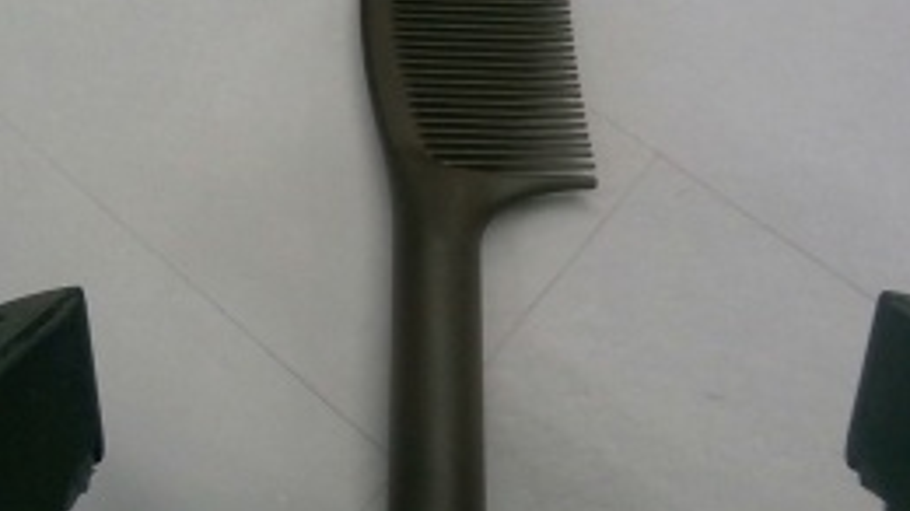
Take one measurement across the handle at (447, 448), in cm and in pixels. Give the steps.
Actual span ≈ 1.8 cm
Edge pixels: (390, 448), (481, 448)
Span in pixels = 481 − 390 = 91 px
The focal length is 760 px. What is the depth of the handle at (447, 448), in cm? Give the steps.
Depth = focal length × actual span / span in pixels = 760 × 1.8 / 91 = 15.0 cm
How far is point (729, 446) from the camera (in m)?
0.157
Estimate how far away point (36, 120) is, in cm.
19.0
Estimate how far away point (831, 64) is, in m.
0.182
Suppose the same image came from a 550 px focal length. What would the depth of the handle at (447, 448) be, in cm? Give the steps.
Depth = focal length × actual span / span in pixels = 550 × 1.8 / 91 = 10.9 cm
